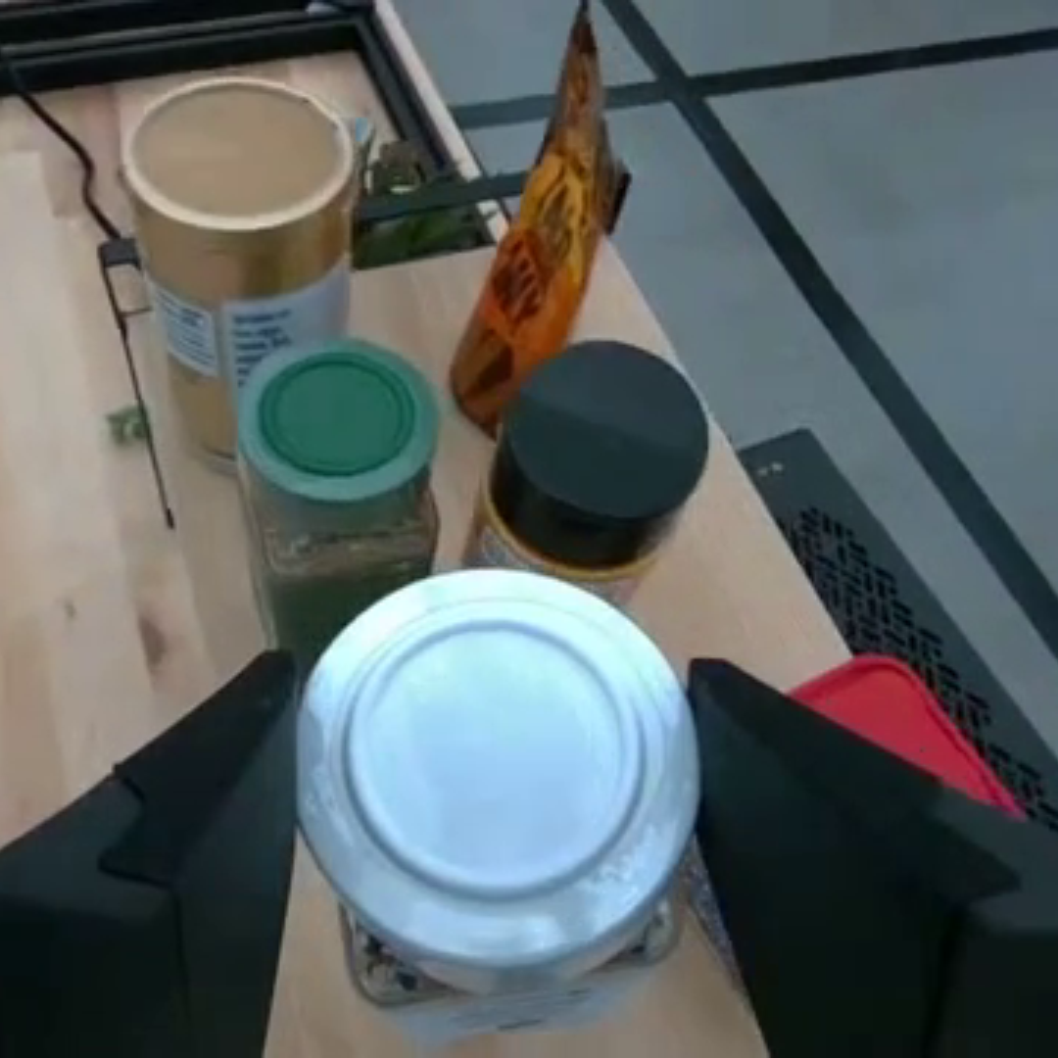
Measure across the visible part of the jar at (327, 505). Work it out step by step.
Real span ≈ 4.1 cm
Opposite edges: (248, 505), (433, 505)
Span in pixels = 433 - 248 = 185 px
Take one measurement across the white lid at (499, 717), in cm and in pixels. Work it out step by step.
Real span ≈ 4.2 cm
Opposite edges: (499, 571), (499, 968)
Span in pixels = 968 - 571 = 397 px
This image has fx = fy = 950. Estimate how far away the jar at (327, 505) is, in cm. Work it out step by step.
Distance = focal length · real span / span in pixels = 950 · 4.1 / 185 = 21.1 cm
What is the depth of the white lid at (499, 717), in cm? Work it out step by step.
Distance = focal length · real span / span in pixels = 950 · 4.2 / 397 = 10.1 cm
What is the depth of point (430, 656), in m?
0.106
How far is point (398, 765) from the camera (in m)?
0.100
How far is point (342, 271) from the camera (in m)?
0.257
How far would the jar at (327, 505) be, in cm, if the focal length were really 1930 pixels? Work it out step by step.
Distance = focal length · real span / span in pixels = 1930 · 4.1 / 185 = 42.8 cm
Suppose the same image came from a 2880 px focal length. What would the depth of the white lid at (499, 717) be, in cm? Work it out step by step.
Distance = focal length · real span / span in pixels = 2880 · 4.2 / 397 = 30.5 cm
